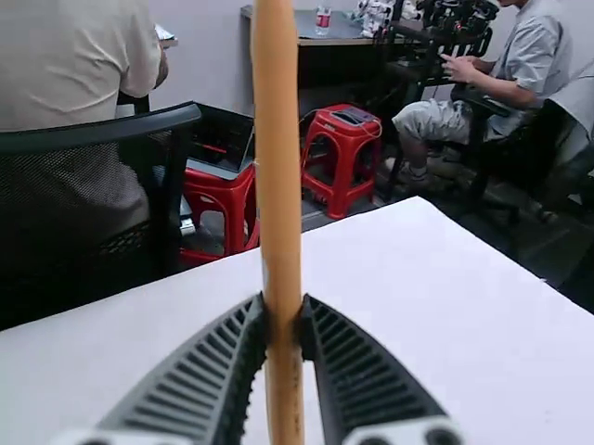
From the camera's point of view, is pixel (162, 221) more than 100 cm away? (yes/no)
no
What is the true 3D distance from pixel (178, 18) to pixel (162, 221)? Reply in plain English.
It's about 171.4 cm.
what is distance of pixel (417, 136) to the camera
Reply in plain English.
Maybe 219.4 cm.
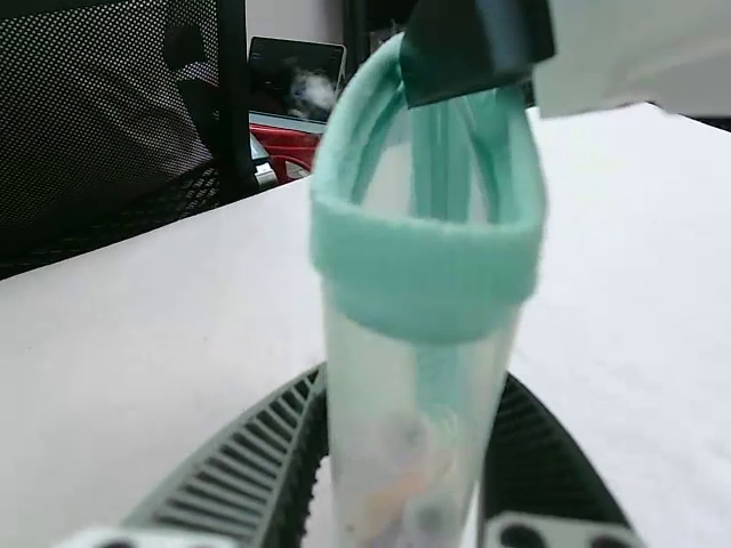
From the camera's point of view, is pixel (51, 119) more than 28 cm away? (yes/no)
yes
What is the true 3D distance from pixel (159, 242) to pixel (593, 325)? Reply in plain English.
It's about 34.9 cm.
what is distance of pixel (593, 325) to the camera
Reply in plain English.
Maybe 35.6 cm.
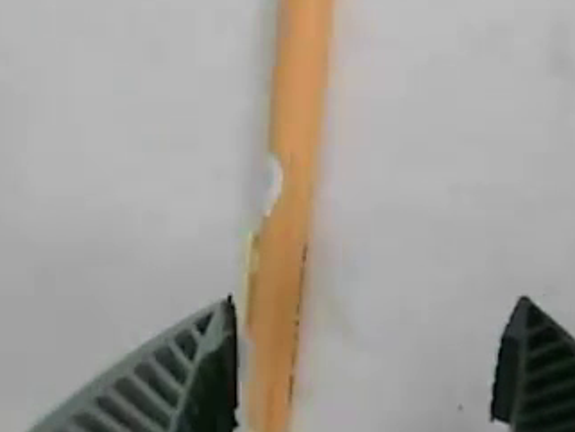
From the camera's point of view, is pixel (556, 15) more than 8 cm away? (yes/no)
yes
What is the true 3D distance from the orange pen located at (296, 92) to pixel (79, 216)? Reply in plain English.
It's about 6.5 cm.
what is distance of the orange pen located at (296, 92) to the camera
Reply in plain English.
Maybe 17.2 cm.
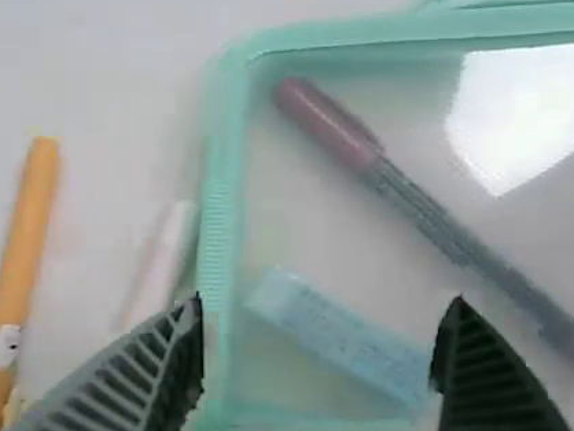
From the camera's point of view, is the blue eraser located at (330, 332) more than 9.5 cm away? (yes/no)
yes
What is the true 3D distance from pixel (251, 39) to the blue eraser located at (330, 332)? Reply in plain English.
It's about 10.2 cm.
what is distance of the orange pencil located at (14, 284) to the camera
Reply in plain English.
Maybe 19.9 cm.
